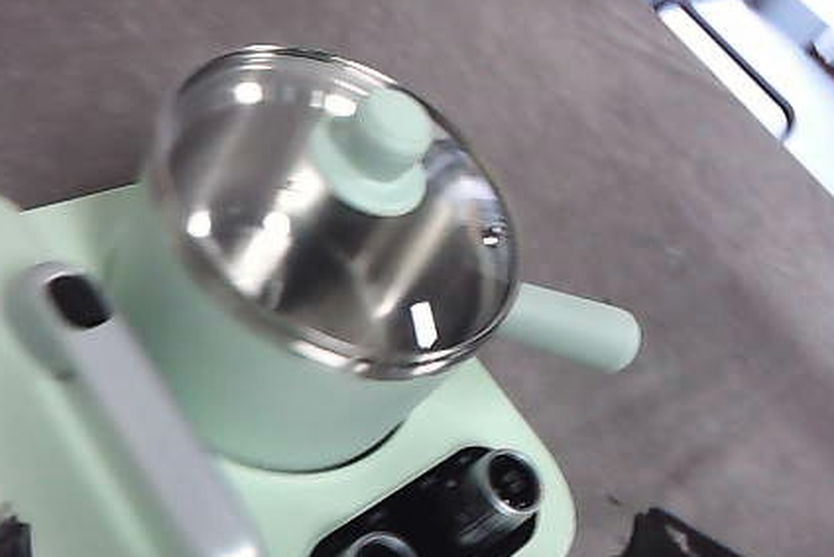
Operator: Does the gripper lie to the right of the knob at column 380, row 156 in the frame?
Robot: No
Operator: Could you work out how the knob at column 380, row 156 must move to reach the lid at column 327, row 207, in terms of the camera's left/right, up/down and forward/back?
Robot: Left: 1.9 centimeters, down: 1.8 centimeters, forward: 0.6 centimeters
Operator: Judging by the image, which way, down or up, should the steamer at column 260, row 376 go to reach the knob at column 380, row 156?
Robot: Up
